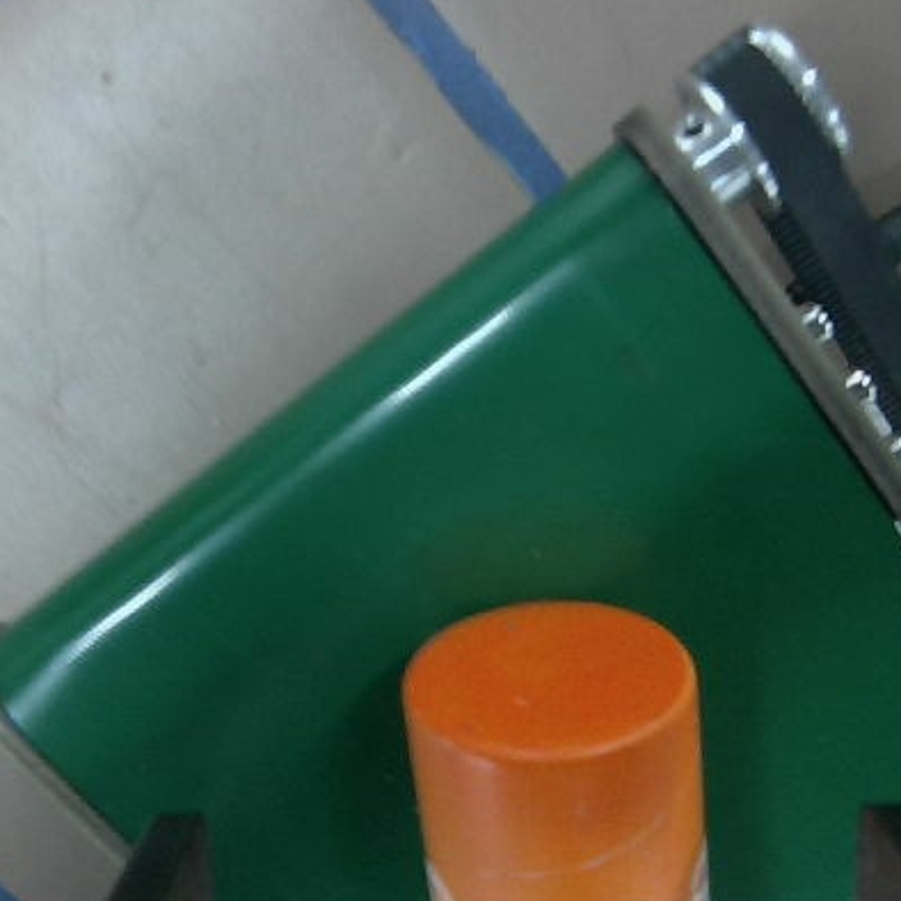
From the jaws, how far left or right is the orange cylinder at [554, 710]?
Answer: Probably 0.2in to the right.
